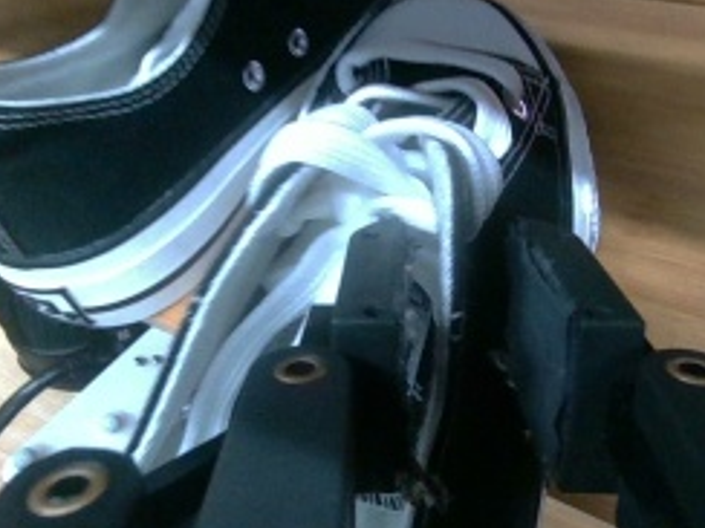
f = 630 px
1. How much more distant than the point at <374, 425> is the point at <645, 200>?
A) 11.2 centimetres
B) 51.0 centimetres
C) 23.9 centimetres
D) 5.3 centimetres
A) 11.2 centimetres
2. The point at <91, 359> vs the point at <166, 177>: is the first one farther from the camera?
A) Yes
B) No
A) Yes
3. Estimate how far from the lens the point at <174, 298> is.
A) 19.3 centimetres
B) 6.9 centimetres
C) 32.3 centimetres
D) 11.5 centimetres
A) 19.3 centimetres
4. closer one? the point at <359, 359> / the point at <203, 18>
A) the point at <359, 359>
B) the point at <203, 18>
A) the point at <359, 359>
